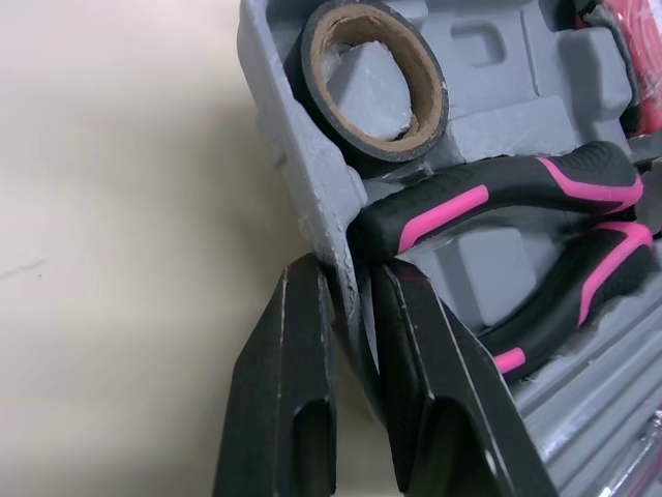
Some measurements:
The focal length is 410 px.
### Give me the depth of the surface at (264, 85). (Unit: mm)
83 mm

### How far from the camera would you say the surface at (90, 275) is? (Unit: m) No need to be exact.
0.10 m

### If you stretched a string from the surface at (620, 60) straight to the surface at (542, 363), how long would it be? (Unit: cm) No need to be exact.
12 cm

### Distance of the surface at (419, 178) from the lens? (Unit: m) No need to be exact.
0.11 m

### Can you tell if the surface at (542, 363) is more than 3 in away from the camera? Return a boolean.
True

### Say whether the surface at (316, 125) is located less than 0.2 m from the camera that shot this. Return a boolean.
True

